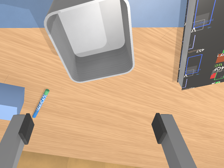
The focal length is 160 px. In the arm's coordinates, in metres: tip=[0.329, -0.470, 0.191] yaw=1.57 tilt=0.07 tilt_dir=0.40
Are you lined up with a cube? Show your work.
Cube: at (5, 101)
Spot straight below the gripper: (89, 16)
Offset right in the picture ≈ -0.152 m
Offset up in the picture ≈ -0.135 m
Picture right, in the arm's axes = (cos(yaw), sin(yaw)) = (cos(1.57), sin(1.57)) = (0.001, 1.000)
Picture up, in the arm's axes = (-sin(yaw), cos(yaw)) = (-1.000, 0.001)
Move = offset right · picture right + offset up · picture up = -0.152 · (0.001, 1.000) + (-0.135) · (-1.000, 0.001) = (0.135, -0.152) m
Target = tip + move = (0.329, -0.470) + (0.135, -0.152) = (0.464, -0.622) m
Length of the move = √(0.135² + (-0.152)²) = 0.203 m
Lined up (within 0.02 m)? 0.203 ≥ 0.02, so no
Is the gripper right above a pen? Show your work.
Pen: at (40, 103)
Spot straight below the gripper: (89, 16)
Offset right in the picture ≈ -0.109 m
Offset up in the picture ≈ -0.184 m
Picture right, in the arm's axes = (cos(yaw), sin(yaw)) = (cos(1.57), sin(1.57)) = (0.001, 1.000)
Picture up, in the arm's axes = (-sin(yaw), cos(yaw)) = (-1.000, 0.001)
Move = offset right · picture right + offset up · picture up = -0.109 · (0.001, 1.000) + (-0.184) · (-1.000, 0.001) = (0.184, -0.109) m
Target = tip + move = (0.329, -0.470) + (0.184, -0.109) = (0.513, -0.579) m
Length of the move = √(0.184² + (-0.109)²) = 0.214 m
Lined up (within 0.02 m)? 0.214 ≥ 0.02, so no
